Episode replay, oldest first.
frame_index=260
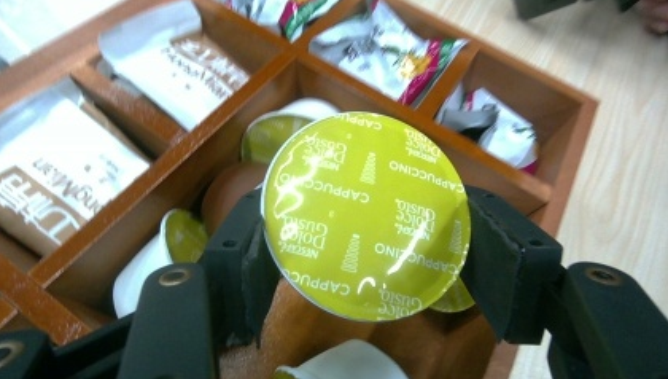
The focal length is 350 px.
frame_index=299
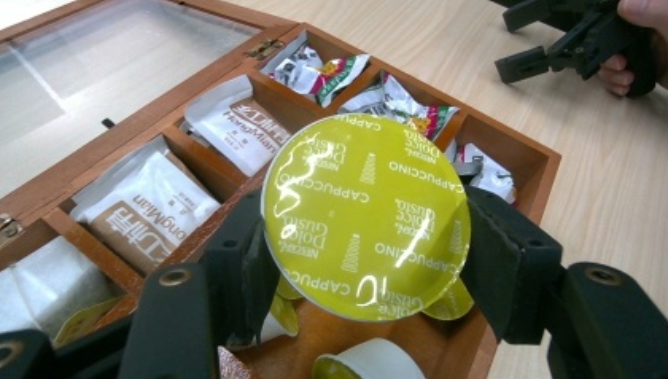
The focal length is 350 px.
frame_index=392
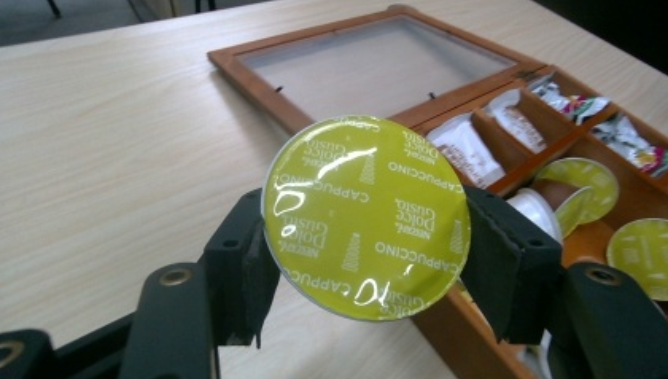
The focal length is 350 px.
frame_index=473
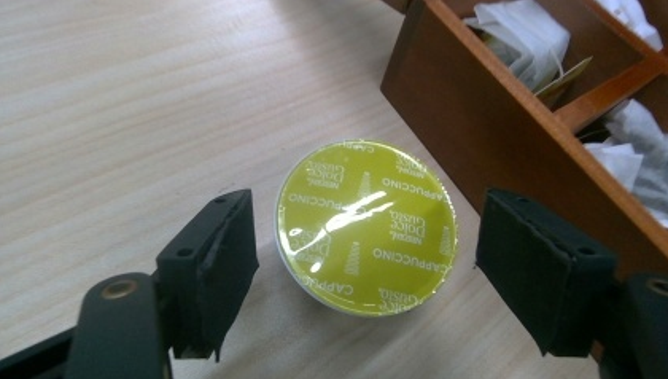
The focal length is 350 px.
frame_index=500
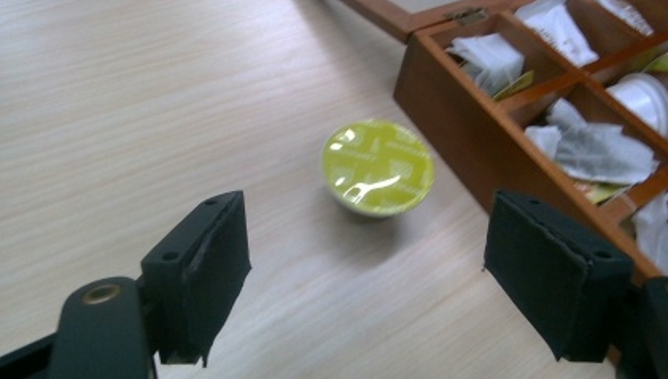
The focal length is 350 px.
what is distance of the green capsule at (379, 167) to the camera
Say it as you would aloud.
Six inches.
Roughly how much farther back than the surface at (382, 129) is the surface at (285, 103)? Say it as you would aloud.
Two inches.
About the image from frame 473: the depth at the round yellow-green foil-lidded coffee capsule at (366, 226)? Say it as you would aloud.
Four inches.
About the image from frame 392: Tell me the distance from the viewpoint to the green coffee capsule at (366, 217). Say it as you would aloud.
Three inches.
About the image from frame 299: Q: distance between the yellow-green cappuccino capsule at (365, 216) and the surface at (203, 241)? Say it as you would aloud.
Four inches.
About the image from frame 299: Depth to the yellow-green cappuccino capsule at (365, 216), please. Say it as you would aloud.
Three inches.
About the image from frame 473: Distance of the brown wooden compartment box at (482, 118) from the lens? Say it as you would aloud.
Five inches.
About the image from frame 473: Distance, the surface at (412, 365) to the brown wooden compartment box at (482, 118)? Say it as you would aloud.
Three inches.
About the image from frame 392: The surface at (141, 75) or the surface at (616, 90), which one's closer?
The surface at (141, 75).
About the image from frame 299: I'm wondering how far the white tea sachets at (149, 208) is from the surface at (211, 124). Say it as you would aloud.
Two inches.
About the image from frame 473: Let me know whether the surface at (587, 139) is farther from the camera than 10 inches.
No.
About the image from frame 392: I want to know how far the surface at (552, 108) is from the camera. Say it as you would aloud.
Eleven inches.
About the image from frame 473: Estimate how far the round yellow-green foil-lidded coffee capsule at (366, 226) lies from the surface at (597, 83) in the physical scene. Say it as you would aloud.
Five inches.
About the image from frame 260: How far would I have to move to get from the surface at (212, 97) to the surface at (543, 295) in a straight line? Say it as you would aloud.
Five inches.
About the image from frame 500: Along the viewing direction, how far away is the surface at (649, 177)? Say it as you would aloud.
Six inches.
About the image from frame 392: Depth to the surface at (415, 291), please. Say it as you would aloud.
Three inches.
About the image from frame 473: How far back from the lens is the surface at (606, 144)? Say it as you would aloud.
Five inches.
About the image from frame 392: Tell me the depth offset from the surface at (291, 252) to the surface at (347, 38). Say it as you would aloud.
Twelve inches.
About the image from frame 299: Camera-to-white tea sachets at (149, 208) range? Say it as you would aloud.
Seven inches.
